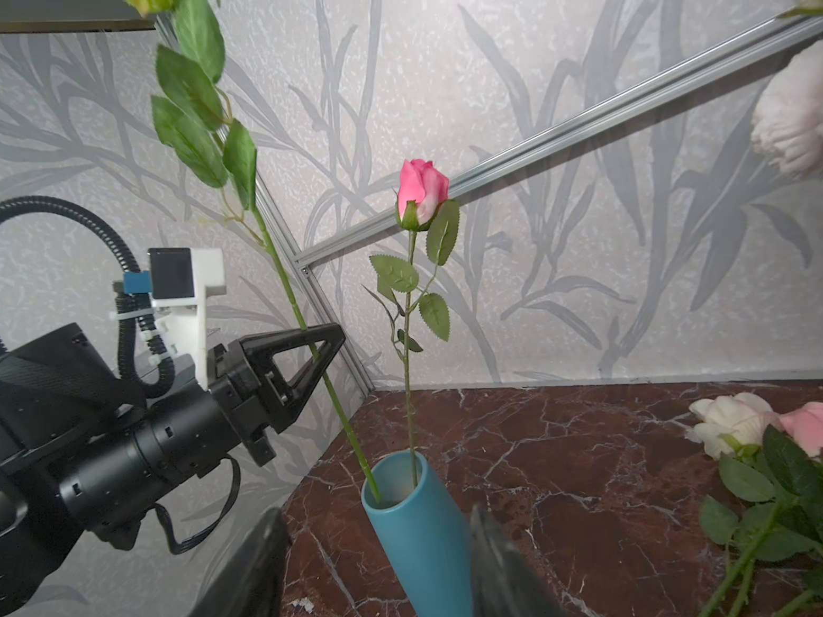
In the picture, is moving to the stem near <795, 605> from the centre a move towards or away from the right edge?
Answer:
towards
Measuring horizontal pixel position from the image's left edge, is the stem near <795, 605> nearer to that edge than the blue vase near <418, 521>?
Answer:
no
